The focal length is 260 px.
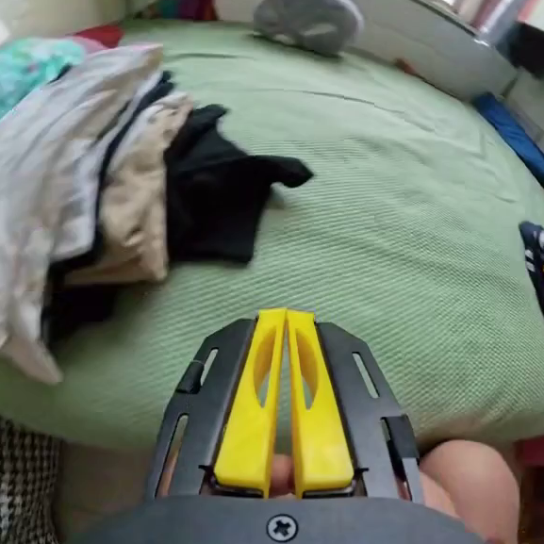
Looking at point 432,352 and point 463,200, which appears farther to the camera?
point 463,200

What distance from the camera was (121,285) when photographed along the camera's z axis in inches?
10.98

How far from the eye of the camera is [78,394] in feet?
0.724

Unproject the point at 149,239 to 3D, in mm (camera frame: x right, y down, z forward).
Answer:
(-118, -35, 243)

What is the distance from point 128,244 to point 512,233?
0.738 metres

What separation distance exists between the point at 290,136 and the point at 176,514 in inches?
20.30

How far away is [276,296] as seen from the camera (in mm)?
302

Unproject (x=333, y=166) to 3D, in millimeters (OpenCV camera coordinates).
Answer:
(103, -186, 441)

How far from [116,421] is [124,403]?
2.6 centimetres

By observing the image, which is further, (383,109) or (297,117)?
(383,109)

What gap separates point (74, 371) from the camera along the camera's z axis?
0.227m

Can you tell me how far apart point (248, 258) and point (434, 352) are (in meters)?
0.264

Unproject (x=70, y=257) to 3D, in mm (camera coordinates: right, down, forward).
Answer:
(-182, -22, 202)

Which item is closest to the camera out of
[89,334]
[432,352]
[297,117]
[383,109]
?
[89,334]

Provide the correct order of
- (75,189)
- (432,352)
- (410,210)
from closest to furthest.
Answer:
(75,189)
(432,352)
(410,210)

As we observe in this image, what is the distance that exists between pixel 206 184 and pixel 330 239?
17.6 centimetres

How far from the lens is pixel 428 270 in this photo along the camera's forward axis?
14.34 inches

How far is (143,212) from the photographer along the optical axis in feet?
0.772

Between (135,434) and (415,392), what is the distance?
0.332 metres

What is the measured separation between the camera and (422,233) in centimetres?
40.2

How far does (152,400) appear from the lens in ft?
0.767

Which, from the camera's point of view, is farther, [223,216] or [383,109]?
[383,109]

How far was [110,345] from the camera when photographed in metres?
0.247
